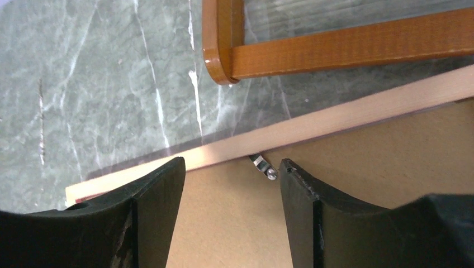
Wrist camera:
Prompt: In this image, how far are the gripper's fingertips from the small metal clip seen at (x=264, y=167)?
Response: 26 millimeters

